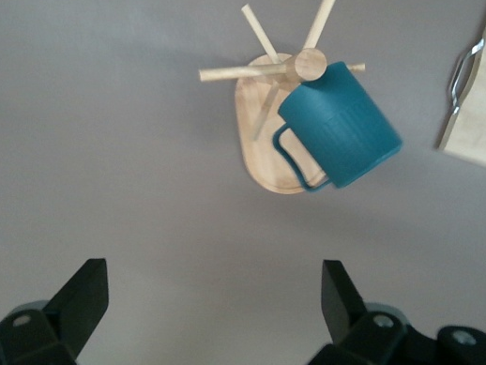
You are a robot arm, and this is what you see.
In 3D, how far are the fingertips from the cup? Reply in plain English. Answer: The cup is 19.1 centimetres away.
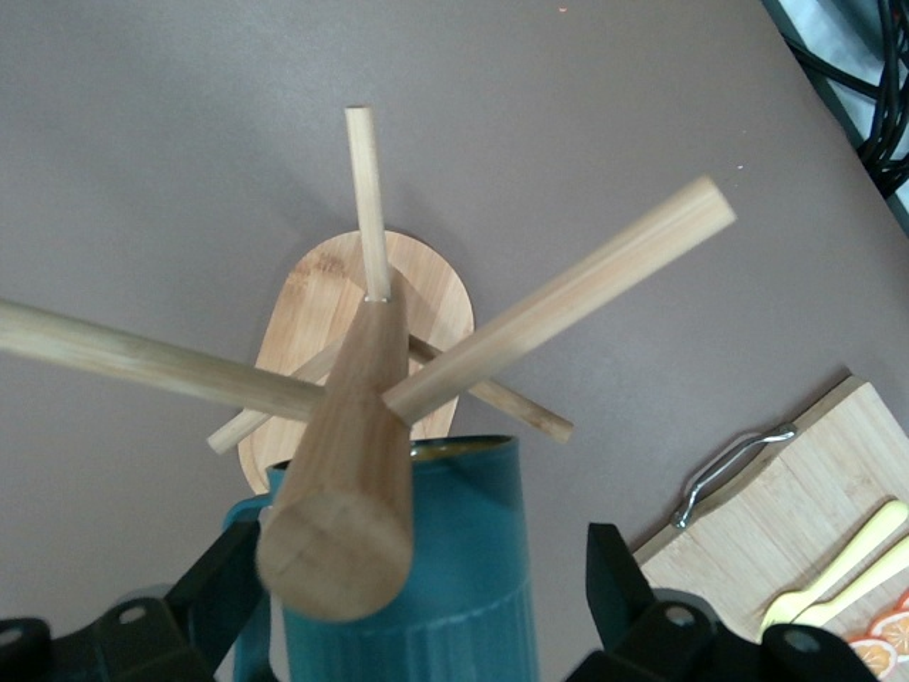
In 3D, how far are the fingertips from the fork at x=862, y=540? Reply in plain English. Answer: The fork at x=862, y=540 is 43.2 centimetres away.
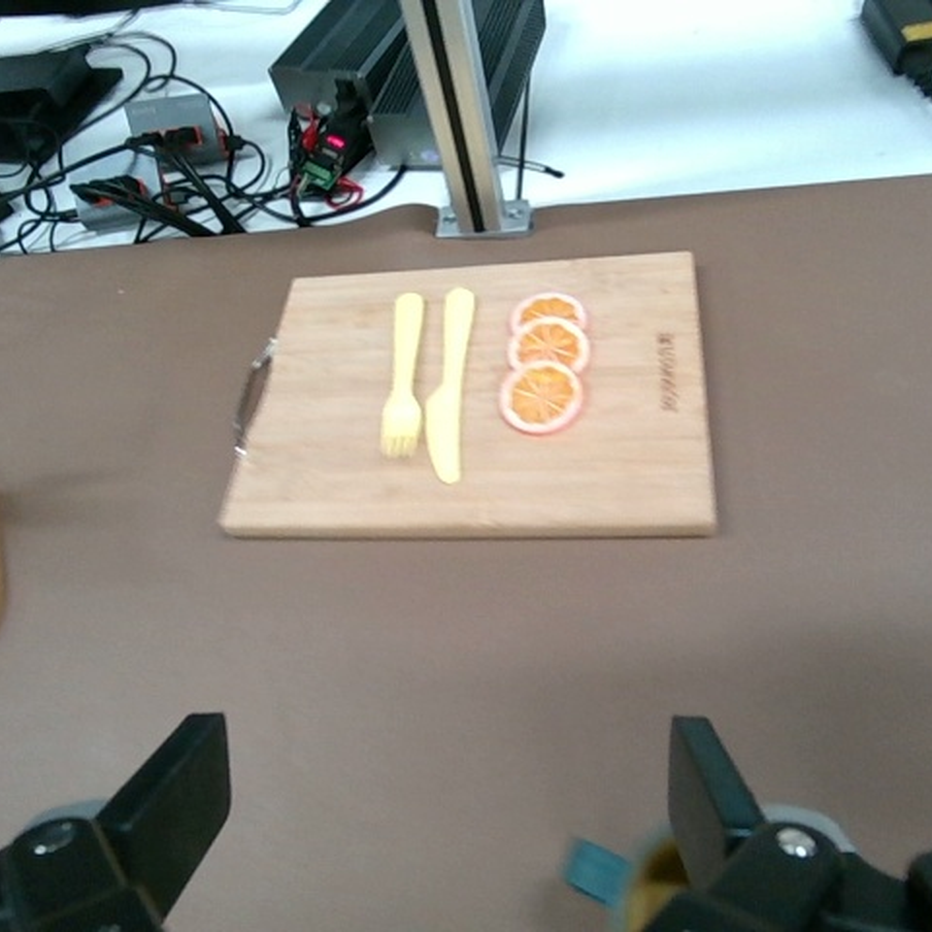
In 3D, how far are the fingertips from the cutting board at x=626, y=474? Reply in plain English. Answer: The cutting board at x=626, y=474 is 33.9 centimetres away.
